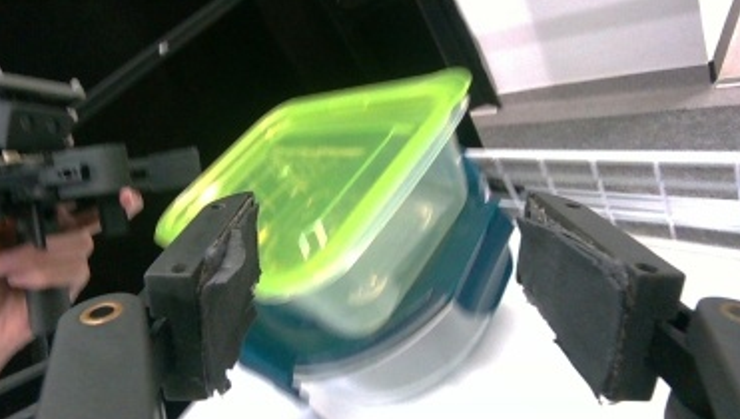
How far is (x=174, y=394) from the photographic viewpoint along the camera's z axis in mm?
74

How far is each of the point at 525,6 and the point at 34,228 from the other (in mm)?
1782

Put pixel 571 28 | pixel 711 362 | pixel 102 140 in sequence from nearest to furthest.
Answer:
pixel 711 362 → pixel 102 140 → pixel 571 28

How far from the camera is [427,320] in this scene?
170 mm

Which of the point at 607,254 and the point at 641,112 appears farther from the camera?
the point at 641,112

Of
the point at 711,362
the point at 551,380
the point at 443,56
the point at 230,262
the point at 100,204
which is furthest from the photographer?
the point at 443,56

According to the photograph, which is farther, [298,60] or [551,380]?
[298,60]

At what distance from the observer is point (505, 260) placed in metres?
0.19

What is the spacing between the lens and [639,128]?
4.835ft

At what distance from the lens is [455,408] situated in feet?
0.66

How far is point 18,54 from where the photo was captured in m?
0.93

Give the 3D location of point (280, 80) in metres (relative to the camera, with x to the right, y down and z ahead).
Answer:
(-0.292, -0.418, 1.384)

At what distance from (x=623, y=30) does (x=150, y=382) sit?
6.084 feet

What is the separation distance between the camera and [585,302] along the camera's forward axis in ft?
0.26

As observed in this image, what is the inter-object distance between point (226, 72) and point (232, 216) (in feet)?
4.23

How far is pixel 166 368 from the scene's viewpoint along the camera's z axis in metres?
0.07

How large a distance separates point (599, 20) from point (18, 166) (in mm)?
1778

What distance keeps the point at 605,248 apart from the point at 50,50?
1.24 metres

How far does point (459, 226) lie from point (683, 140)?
1499mm

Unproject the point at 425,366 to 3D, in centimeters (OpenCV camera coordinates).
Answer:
(2.6, 7.3, 20.6)

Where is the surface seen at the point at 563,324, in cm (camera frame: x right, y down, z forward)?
(3.8, 2.3, 8.8)

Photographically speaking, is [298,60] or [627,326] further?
[298,60]

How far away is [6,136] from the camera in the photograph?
0.25 meters
